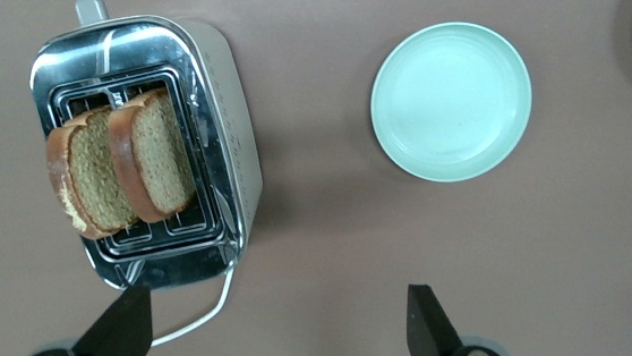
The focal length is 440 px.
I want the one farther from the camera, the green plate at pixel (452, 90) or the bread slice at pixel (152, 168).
green plate
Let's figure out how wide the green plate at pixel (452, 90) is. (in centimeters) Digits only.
19.7
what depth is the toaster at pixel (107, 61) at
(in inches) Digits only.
14.3
